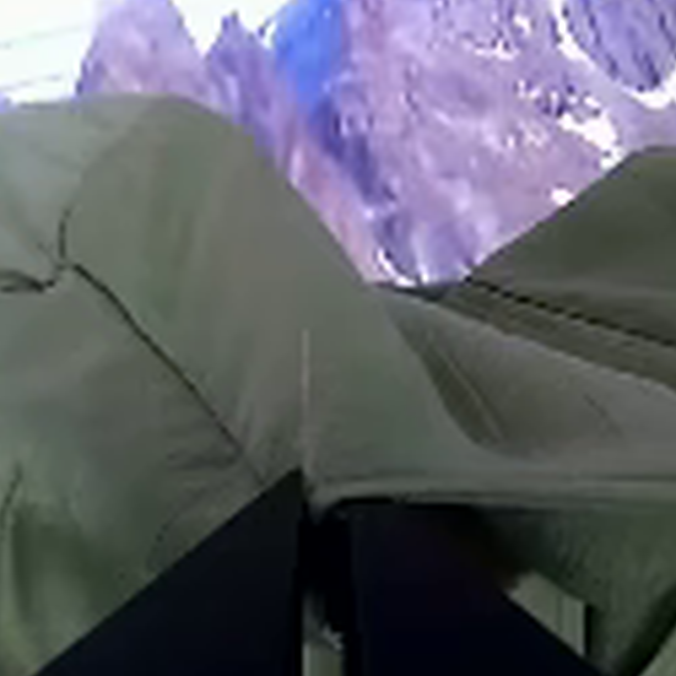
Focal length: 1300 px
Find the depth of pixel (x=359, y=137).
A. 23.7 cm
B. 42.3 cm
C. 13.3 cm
B
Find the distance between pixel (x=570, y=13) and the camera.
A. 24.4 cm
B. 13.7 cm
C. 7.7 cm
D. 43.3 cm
D
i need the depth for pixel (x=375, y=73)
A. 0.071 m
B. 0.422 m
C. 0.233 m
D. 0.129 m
B
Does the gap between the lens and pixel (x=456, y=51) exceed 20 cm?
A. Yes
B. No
A
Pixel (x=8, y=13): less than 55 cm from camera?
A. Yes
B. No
A
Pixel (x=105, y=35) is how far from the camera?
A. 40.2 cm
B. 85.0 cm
A
